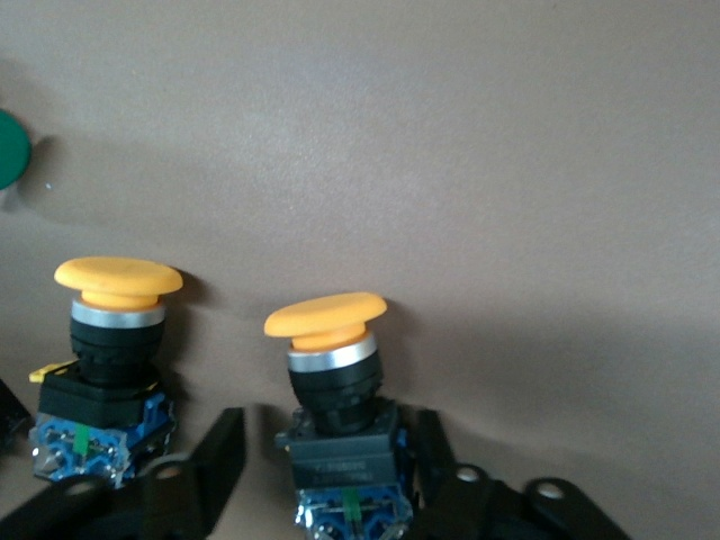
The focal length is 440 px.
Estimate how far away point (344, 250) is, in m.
0.16
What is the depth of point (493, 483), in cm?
11.0
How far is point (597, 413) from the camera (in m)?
0.14
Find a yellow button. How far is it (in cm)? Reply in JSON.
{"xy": [326, 323], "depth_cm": 13.0}
